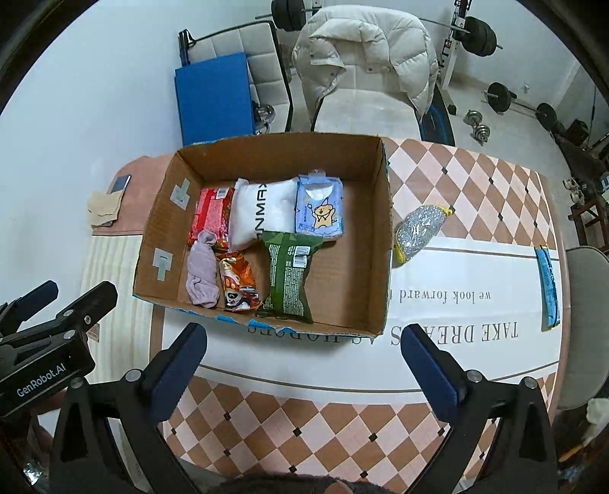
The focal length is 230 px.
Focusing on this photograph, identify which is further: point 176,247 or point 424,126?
point 424,126

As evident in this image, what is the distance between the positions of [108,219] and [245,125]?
1.897 feet

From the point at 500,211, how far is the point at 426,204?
175mm

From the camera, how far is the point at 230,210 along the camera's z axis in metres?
0.372

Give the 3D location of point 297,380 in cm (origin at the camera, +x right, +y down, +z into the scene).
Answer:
(-0.8, 18.4, 31.8)

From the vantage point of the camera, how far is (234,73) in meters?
0.647

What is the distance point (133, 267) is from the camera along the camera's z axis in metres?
0.415

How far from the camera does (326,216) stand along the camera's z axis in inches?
13.32

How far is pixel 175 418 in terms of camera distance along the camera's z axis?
319mm

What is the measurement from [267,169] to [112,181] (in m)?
0.537

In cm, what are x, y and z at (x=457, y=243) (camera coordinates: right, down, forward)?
(26.0, -2.4, 33.2)

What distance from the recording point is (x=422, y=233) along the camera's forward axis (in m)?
0.316

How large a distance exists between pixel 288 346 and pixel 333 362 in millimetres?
72

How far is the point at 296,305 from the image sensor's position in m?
0.301

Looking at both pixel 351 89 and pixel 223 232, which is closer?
pixel 223 232

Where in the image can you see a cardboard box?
(384,243)

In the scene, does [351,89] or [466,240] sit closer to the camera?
[466,240]

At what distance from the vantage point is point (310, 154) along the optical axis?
33.0 cm
